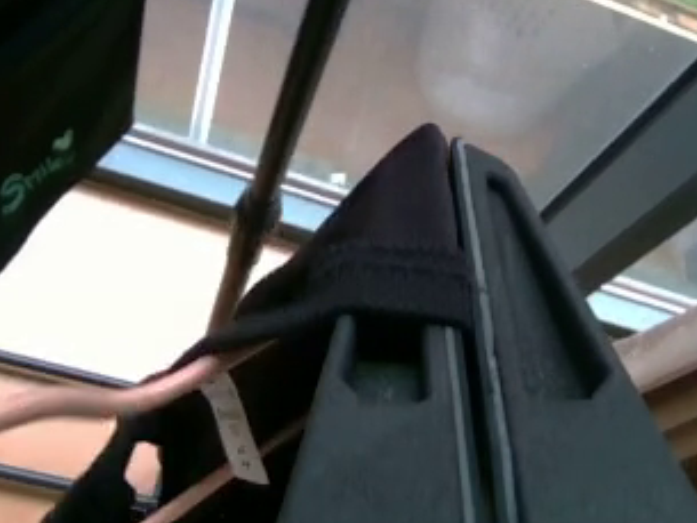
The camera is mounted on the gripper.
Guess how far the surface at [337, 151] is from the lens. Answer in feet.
Close to 4.6 feet.
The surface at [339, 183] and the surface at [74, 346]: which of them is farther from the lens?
I think the surface at [339, 183].
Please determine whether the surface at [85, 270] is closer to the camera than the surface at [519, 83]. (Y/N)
N
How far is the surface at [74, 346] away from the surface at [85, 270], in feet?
0.5 feet
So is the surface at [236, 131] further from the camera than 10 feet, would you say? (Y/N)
N
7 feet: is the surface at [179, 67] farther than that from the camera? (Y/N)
N
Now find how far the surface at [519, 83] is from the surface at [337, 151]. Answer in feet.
I'd say 1.3 feet.
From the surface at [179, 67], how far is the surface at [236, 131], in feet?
They're about 0.6 feet apart.
